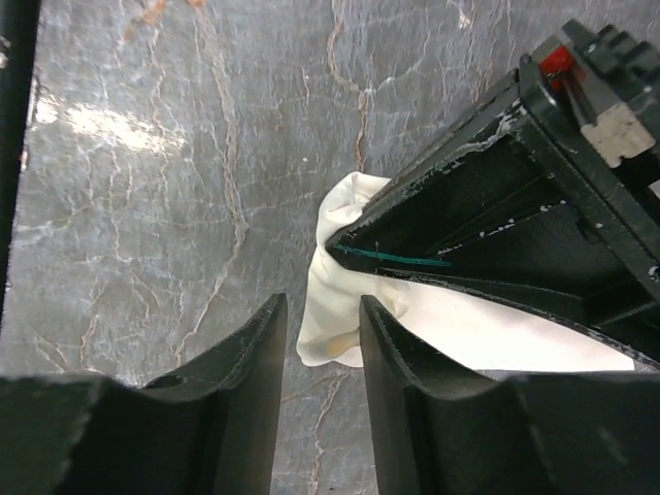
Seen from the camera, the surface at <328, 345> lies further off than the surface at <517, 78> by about 7.8 centimeters.
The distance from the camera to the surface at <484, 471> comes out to 4.8 centimeters.
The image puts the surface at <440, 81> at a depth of 14.5 centimeters.
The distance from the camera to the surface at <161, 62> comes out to 12.6 centimeters.
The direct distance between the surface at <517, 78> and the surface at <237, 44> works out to 8.4 centimeters.
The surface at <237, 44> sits 12.8 centimeters from the camera.
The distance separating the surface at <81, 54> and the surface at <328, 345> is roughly 13.9 centimeters.
